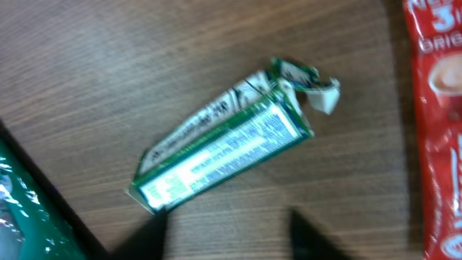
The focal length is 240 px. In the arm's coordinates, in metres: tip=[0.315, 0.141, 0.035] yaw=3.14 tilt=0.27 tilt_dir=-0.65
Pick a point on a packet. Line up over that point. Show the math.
Packet: pixel (250, 123)
Going straight down, the gripper lands at: (246, 166)
Gap right in the picture ≈ 0.006 m
Gap up in the picture ≈ 0.035 m
Picture right, in the arm's axes = (cos(yaw), sin(yaw)) = (cos(3.14), sin(3.14)) = (-1.000, 0.002)
Picture up, in the arm's axes = (-sin(yaw), cos(yaw)) = (-0.002, -1.000)
Move = gap right · picture right + gap up · picture up = 0.006 · (-1.000, 0.002) + 0.035 · (-0.002, -1.000) = (-0.006, -0.035) m
Goal = tip + move = (0.315, 0.141) + (-0.006, -0.035) = (0.309, 0.106) m
Distance to move = √((-0.006)² + (-0.035)²) = 0.036 m
Lined up already (within 0.02 m)? 0.036 ≥ 0.02, so no
